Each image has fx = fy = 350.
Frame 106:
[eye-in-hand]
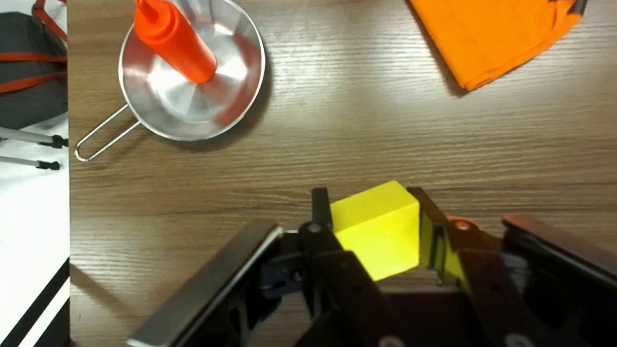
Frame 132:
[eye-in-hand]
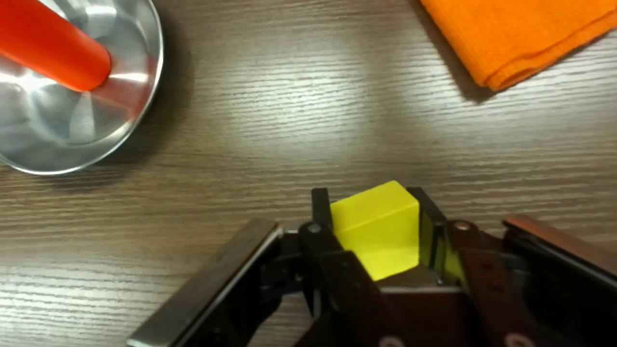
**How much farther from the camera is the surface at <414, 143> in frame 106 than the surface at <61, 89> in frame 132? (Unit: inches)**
3.2 inches

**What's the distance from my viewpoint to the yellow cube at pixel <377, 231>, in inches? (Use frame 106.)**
~5.7 inches

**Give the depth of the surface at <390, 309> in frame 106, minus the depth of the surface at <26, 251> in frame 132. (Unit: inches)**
-6.2 inches

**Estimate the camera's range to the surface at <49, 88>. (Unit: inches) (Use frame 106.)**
~41.2 inches

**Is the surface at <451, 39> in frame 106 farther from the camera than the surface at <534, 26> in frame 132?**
Yes

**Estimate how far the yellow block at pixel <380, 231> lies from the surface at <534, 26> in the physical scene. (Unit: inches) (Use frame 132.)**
~5.4 inches

